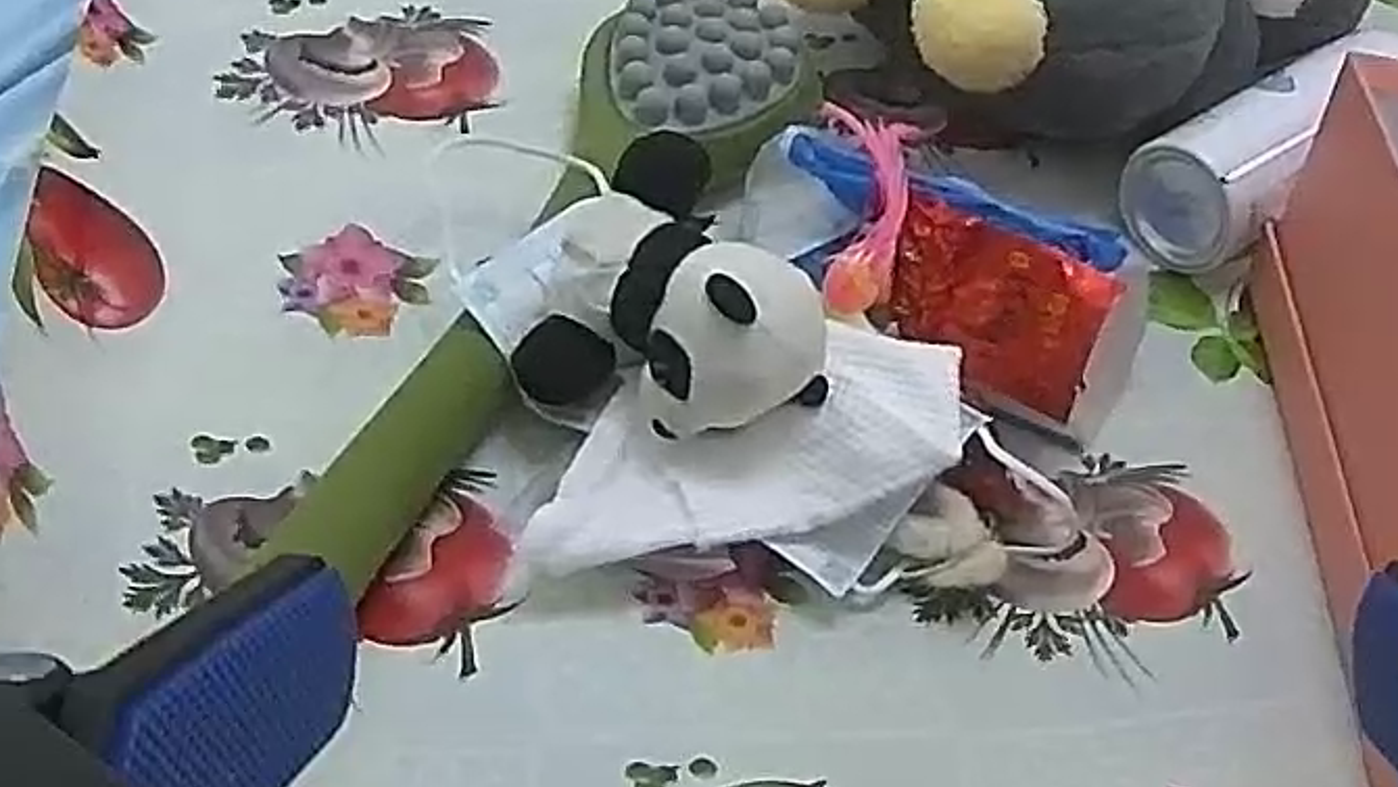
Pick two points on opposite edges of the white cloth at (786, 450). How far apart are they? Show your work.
Physical span ≈ 12.1 cm
Endpoints: (581, 449), (961, 451)
Apparent span = √((961 - 581)² + (451 - 449)²) = 380 px
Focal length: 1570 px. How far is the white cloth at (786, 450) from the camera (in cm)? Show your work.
Distance from the camera = focal length × physical span / apparent span = 1570 × 12.1 / 380 = 50.0 cm
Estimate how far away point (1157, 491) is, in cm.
56.2
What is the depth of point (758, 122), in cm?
63.4
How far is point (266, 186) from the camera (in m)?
0.588
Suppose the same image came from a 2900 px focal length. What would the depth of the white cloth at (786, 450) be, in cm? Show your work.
Distance from the camera = focal length × physical span / apparent span = 2900 × 12.1 / 380 = 92.3 cm
